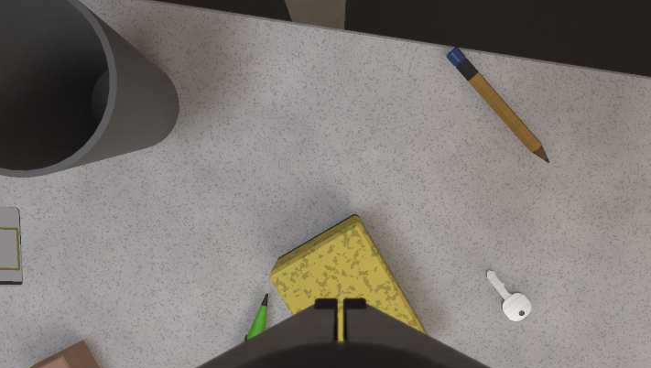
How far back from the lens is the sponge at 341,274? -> The camera is 25.3 cm from the sponge at 341,274.
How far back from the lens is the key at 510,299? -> The camera is 28.5 cm from the key at 510,299.
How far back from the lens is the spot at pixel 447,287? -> The camera is 28.9 cm from the spot at pixel 447,287.
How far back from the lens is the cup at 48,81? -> The camera is 24.7 cm from the cup at 48,81.
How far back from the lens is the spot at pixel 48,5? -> The camera is 20.0 cm from the spot at pixel 48,5.
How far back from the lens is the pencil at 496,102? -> The camera is 27.1 cm from the pencil at 496,102.
